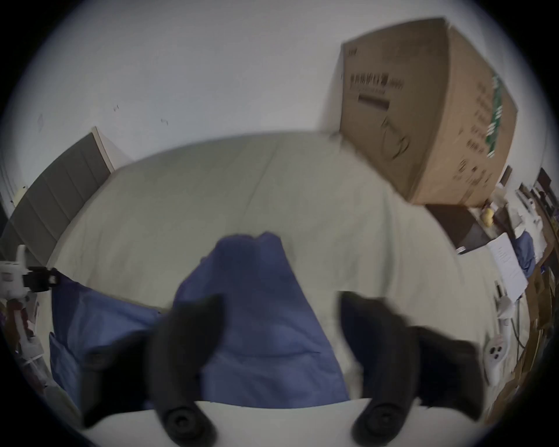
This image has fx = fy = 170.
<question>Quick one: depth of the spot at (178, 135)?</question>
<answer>71.3cm.</answer>
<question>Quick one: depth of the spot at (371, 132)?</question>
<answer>45.4cm.</answer>
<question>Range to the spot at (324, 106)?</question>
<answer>67.1cm.</answer>
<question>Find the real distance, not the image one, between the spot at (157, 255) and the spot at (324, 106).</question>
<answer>88.9cm.</answer>
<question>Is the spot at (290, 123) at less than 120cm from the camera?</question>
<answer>Yes.</answer>
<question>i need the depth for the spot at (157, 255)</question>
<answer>25.6cm.</answer>
